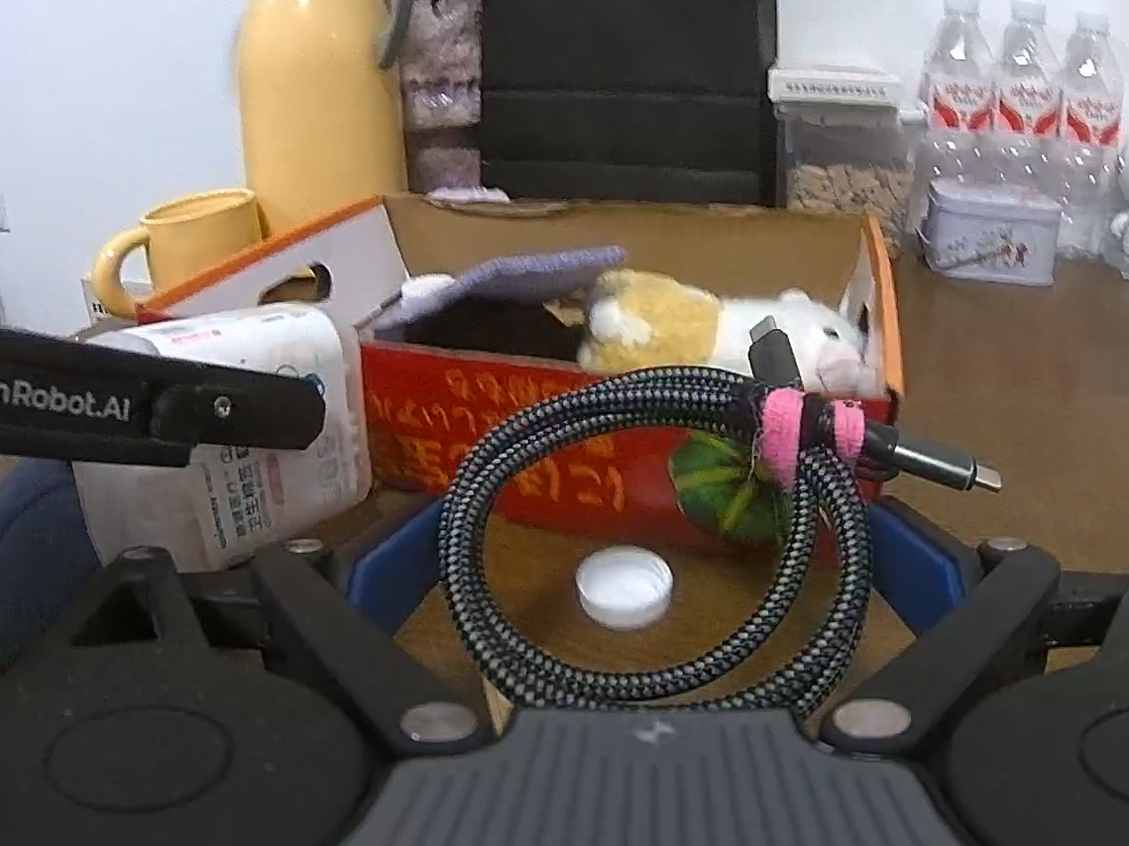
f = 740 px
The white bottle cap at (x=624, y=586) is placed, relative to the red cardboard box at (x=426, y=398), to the right in this shot.
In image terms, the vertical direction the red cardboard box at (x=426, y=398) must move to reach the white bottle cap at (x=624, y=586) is down.
